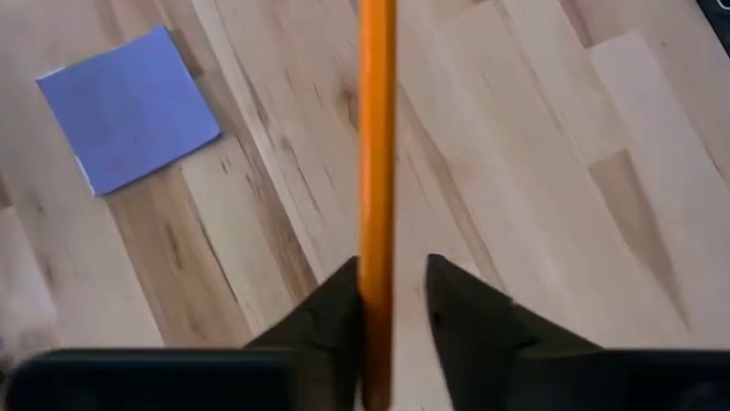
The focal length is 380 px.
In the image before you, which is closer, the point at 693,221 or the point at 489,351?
the point at 489,351

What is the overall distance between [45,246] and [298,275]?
0.449 feet

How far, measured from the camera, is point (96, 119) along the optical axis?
0.693ft

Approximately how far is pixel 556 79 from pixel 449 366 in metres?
0.222

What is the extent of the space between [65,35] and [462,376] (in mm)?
277

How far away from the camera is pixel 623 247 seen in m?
0.226

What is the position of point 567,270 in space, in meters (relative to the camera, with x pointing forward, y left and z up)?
(0.221, -0.121, -0.039)

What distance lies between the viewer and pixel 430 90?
232mm

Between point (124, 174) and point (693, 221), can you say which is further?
point (693, 221)

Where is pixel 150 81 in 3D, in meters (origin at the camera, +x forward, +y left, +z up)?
(0.216, 0.124, 0.072)

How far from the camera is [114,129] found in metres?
0.211

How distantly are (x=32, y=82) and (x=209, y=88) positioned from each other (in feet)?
0.322

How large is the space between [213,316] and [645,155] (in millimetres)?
280

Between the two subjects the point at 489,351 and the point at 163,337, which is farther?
the point at 163,337

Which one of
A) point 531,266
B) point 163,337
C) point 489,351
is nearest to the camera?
point 489,351

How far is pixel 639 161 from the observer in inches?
9.29

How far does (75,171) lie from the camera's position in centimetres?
20.8

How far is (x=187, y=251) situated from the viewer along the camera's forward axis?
20.6cm

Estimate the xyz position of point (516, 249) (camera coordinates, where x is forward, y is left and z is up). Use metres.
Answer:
(0.221, -0.090, -0.026)

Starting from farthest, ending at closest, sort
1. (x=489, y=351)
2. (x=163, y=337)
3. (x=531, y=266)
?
(x=531, y=266)
(x=163, y=337)
(x=489, y=351)

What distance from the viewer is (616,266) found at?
0.224m

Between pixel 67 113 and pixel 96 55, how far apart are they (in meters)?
0.038

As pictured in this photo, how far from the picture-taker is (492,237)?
0.724ft
